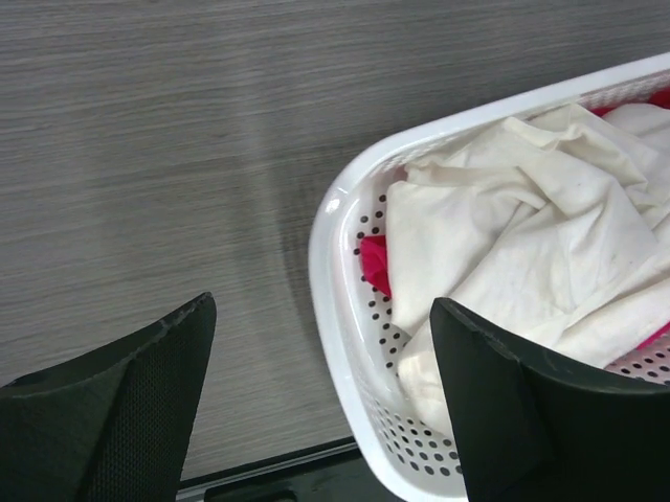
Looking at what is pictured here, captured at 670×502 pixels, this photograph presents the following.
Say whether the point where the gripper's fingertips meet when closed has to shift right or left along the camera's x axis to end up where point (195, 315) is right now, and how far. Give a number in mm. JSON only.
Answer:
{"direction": "left", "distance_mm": 39}

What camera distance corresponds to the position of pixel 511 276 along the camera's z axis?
26.4 cm

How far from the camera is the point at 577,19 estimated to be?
318mm

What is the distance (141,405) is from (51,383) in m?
0.02

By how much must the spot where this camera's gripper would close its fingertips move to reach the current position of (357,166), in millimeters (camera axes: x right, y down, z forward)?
(15, -64, 67)

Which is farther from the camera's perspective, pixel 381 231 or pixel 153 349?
pixel 381 231

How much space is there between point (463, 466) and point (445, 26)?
0.29m

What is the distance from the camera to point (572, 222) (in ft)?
0.84

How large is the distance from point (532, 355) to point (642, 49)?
37.2 cm

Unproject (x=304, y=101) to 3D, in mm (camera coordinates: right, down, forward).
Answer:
(-22, -106, 287)

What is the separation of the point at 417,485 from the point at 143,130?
0.29 m

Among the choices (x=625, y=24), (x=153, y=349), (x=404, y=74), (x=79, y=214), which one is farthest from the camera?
(x=625, y=24)

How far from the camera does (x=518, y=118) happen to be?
0.24 metres

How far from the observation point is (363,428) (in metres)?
0.24

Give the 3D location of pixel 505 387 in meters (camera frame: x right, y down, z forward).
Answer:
(0.036, 0.029, 0.088)

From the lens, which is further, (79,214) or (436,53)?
(436,53)

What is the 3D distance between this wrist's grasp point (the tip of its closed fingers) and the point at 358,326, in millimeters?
175

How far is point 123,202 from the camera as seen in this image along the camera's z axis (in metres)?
0.27

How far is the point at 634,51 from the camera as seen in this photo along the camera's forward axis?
332 millimetres

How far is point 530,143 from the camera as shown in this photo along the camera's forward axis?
245 millimetres

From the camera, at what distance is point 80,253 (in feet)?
0.89

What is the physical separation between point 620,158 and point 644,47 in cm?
14.6

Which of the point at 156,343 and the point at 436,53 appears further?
the point at 436,53

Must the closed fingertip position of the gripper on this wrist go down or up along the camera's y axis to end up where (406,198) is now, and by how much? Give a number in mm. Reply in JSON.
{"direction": "up", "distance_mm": 55}

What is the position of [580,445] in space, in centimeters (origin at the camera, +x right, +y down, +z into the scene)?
(3.8, 3.0, 6.3)

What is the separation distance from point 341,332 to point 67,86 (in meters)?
0.23

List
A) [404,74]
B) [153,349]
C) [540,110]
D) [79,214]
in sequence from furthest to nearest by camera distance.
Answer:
[404,74]
[79,214]
[540,110]
[153,349]
